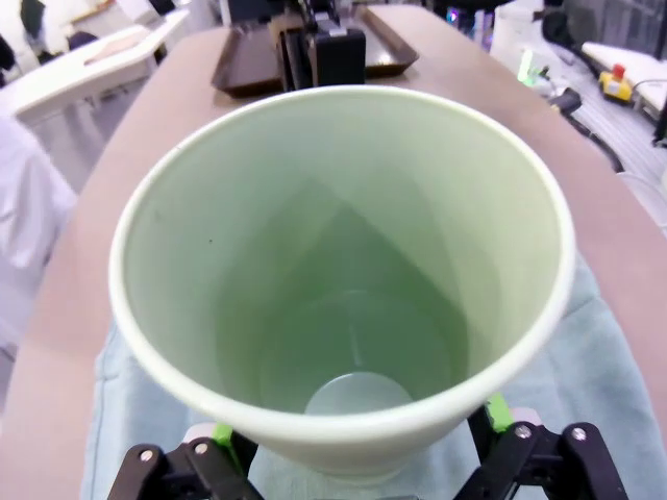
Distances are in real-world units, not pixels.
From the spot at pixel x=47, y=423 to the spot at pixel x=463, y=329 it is 27.6cm.
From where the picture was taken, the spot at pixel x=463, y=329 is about 11.8cm away.
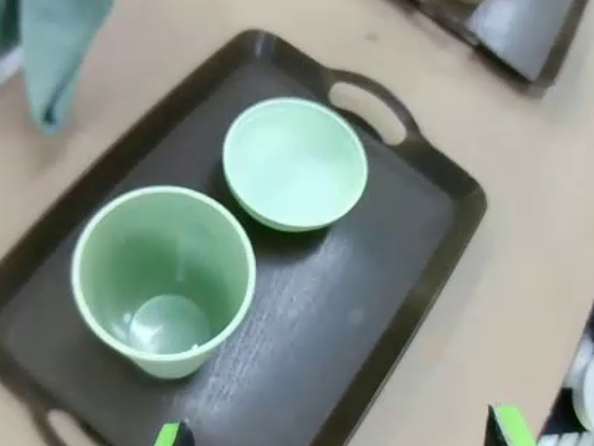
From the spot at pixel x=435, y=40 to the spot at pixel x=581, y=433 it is 52.6cm.
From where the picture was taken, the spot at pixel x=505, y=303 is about 47.0cm away.
